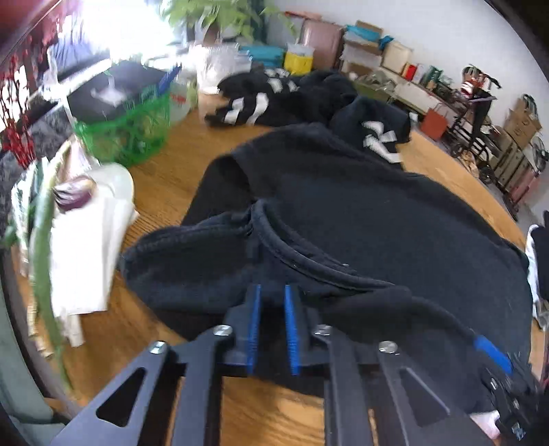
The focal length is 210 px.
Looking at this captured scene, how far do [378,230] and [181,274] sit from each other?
181 millimetres

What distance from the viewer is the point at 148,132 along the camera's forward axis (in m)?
0.200

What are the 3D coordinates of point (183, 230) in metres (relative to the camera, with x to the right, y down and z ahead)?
(-0.063, -0.002, 0.142)

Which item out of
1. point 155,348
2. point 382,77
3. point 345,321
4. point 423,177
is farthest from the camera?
point 382,77

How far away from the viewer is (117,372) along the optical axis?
0.102m

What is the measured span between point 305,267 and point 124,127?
230mm

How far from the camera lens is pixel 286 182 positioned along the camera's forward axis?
205mm

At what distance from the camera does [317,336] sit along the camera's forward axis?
0.073 m

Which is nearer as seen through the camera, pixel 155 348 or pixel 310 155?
pixel 155 348

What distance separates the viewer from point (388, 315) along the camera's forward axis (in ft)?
0.447

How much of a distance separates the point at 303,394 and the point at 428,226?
230 mm

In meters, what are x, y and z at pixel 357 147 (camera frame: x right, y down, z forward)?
(0.111, -0.113, 0.245)

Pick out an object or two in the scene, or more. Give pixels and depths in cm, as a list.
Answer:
- green basket [127, 130]: 17.3 cm
- wooden table [165, 178]: 20.5 cm
- black sweatshirt [360, 213]: 20.1 cm

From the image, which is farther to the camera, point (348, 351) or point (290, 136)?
point (290, 136)

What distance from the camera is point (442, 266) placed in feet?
0.596

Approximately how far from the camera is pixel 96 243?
0.131 meters

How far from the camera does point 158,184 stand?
0.200 m

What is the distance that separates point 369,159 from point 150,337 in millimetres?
293
